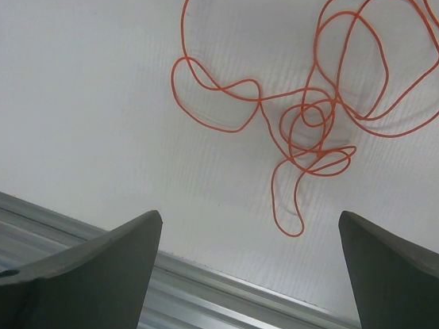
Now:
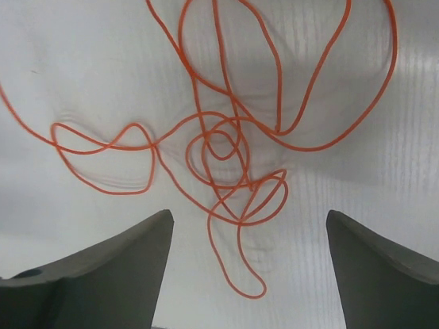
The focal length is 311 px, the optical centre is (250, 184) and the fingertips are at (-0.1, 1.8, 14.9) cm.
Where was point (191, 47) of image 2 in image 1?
[322, 44]
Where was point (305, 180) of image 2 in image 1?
[364, 160]
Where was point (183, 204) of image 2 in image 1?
[261, 151]
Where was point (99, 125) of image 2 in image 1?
[220, 71]
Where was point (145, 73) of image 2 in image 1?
[280, 49]
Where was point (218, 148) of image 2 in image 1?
[309, 118]
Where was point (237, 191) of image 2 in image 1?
[307, 154]
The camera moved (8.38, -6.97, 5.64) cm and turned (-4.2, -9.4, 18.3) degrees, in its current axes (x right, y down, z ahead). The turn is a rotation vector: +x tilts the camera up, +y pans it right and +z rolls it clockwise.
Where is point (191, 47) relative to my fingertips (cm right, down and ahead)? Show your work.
In image 1: (322, 44)
Lens distortion: small
Corrected for the turn = (322, 44) rotated by (4.2, 9.4, -18.3) degrees = (325, -16)
Parallax in x = 325 - 191 = 134 px
Pixels from centre = 325 - 250 = 75 px
Depth = (focal length * move right - pixels from centre * move ahead) / parallax = (311 * 8.38 - 75 * 5.64) / 134 = (2606.18 - 423) / 134 = 2183.18 / 134 = 16.3 cm
Right of the camera = (x - centre x) * depth / focal length = (191 - 250) * 16.3 / 311 = -3.1 cm
Down from the camera = (y - centre y) * depth / focal length = (47 - 184) * 16.3 / 311 = -7.2 cm
Offset = (right, down, depth) - fingertips = (-3.1, -7.2, 16.3) - (-0.1, 1.8, 14.9) = (-3.0, -9.0, 1.4) cm
If I closed now, would that point be between the fingertips? no
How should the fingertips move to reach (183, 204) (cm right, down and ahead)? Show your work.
In image 1: (261, 151)
Lens distortion: small
Corrected for the turn = (261, 151) rotated by (4.2, 9.4, -18.3) degrees = (297, 117)
Parallax in x = 297 - 183 = 114 px
Pixels from centre = 297 - 250 = 47 px
Depth = (focal length * move right - pixels from centre * move ahead) / parallax = (311 * 8.38 - 47 * 5.64) / 114 = (2606.18 - 265.08) / 114 = 2341.1 / 114 = 20.5 cm
Right of the camera = (x - centre x) * depth / focal length = (183 - 250) * 20.5 / 311 = -4.4 cm
Down from the camera = (y - centre y) * depth / focal length = (204 - 184) * 20.5 / 311 = 1.3 cm
Offset = (right, down, depth) - fingertips = (-4.4, 1.3, 20.5) - (-0.1, 1.8, 14.9) = (-4.3, -0.5, 5.6) cm
If I closed now, would that point be between the fingertips? no
